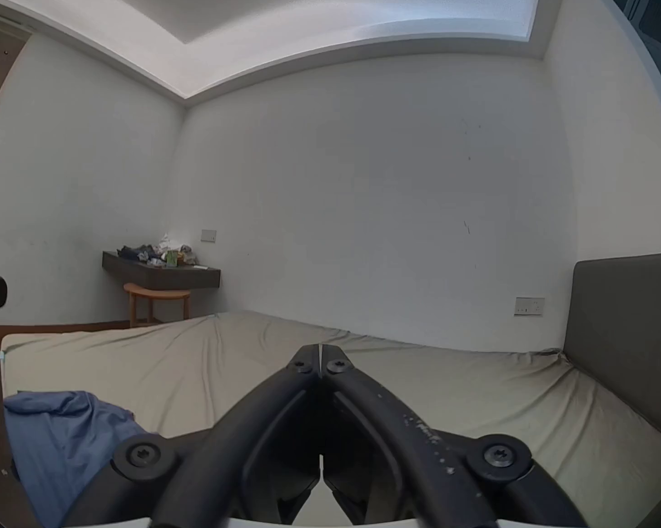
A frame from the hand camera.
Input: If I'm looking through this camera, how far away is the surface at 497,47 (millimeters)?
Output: 1034 mm
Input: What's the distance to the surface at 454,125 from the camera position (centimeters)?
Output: 124.8 cm
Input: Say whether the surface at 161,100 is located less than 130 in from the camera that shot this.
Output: yes
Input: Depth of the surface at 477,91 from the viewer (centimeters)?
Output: 118.1 cm
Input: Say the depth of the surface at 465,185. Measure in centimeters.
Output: 123.8 cm
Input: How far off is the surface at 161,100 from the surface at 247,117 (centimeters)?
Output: 117.6 cm
